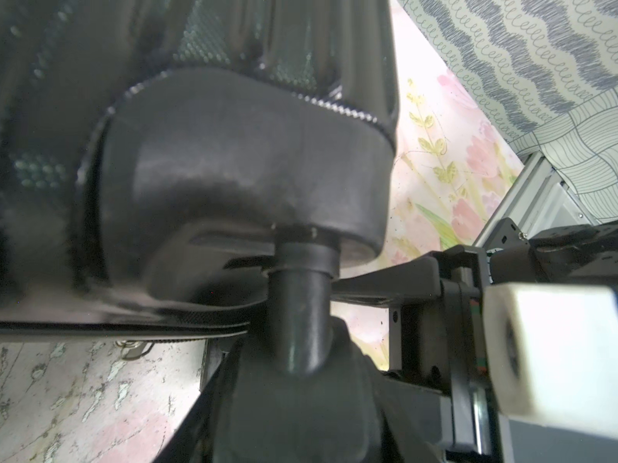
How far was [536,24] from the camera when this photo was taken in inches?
17.05

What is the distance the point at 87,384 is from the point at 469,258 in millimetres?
286

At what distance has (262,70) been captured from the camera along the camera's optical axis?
0.051 m

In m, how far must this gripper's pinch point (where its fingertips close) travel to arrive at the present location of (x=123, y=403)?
0.199

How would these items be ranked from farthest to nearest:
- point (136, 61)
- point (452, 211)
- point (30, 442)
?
point (452, 211) > point (30, 442) > point (136, 61)

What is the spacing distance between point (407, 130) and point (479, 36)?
26.1 cm

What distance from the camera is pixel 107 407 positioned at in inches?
7.88

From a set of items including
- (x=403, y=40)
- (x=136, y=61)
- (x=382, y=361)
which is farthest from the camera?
(x=403, y=40)

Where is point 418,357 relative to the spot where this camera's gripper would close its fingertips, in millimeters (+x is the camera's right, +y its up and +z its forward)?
(65, -17, 53)

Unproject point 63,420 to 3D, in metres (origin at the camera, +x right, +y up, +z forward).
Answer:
(-0.185, -0.134, 0.189)

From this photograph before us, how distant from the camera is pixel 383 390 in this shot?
7.6cm

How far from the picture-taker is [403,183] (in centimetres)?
37.6

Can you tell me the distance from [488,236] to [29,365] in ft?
1.785

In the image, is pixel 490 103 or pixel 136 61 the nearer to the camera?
pixel 136 61

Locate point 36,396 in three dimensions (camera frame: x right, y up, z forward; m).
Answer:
(-0.204, -0.116, 0.186)

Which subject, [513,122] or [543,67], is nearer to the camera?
[543,67]

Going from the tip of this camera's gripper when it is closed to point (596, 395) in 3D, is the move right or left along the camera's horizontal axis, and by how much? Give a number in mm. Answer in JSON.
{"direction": "right", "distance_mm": 67}

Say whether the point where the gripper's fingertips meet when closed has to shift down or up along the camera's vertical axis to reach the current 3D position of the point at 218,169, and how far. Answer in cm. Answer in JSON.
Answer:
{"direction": "up", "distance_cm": 6.0}

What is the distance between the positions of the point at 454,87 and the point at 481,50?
3.76 inches

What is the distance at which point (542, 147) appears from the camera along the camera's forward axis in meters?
0.527

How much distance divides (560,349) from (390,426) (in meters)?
0.044

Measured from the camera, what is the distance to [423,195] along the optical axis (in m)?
0.385

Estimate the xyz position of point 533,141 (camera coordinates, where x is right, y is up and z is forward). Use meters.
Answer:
(0.441, 0.166, 0.530)

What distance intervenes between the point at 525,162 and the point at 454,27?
0.284m

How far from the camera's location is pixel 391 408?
0.071 meters

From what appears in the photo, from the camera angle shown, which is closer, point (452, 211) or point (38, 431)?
point (38, 431)

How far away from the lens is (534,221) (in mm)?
461
